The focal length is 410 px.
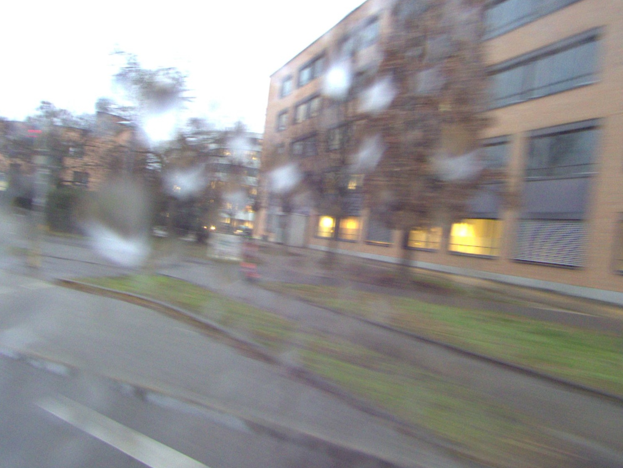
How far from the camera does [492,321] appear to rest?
9.06m

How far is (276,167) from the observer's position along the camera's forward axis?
23.2 meters

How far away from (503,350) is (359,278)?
8335 millimetres

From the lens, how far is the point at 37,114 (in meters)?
21.4

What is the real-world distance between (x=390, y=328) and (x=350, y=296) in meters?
2.88

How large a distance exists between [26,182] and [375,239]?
23048 millimetres

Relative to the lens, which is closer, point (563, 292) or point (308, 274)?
point (308, 274)

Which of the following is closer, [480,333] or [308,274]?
[480,333]

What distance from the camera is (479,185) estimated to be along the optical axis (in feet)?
43.0

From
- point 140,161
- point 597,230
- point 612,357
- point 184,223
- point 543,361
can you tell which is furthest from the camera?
point 184,223

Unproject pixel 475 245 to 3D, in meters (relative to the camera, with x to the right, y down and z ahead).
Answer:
(8.17, 0.58, 20.93)

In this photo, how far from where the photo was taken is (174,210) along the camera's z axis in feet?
76.7

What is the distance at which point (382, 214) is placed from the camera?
46.8 feet

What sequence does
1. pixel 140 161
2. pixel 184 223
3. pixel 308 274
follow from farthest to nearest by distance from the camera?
pixel 184 223 > pixel 140 161 > pixel 308 274

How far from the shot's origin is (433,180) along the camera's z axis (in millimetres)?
13079

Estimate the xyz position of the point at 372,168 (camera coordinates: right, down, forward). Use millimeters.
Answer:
(1950, -2009, 13376)

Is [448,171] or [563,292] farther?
[563,292]

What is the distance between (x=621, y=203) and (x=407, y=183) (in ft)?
28.8

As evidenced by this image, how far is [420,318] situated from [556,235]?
39.6 ft

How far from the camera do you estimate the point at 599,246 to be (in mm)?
15918

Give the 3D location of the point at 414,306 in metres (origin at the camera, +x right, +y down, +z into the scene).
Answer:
(2.37, 1.63, 9.63)

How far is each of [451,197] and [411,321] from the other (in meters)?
5.63

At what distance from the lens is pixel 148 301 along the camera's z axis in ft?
22.8
